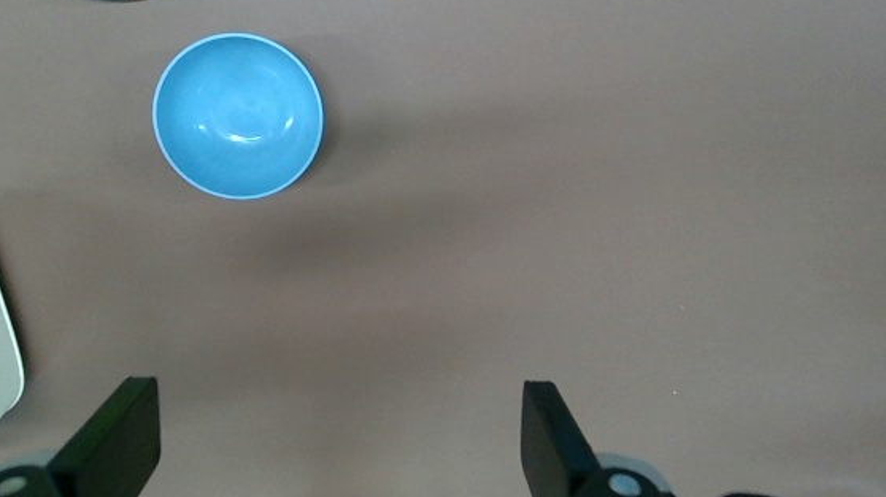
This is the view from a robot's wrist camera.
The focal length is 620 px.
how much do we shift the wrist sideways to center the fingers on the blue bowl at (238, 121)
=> 11.2 cm to the left
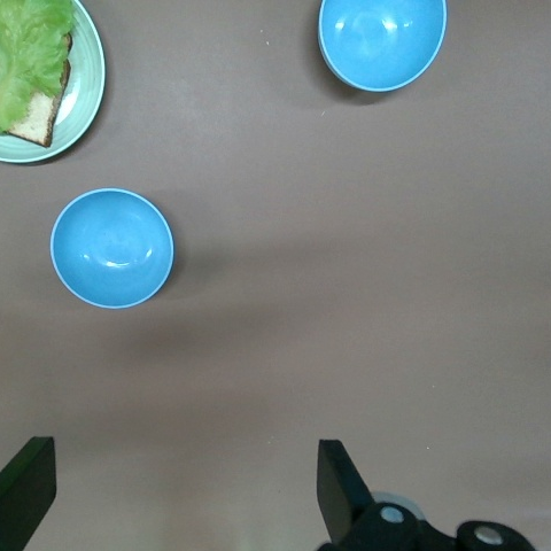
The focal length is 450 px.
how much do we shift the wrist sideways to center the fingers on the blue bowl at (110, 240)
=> 11.4 cm to the left
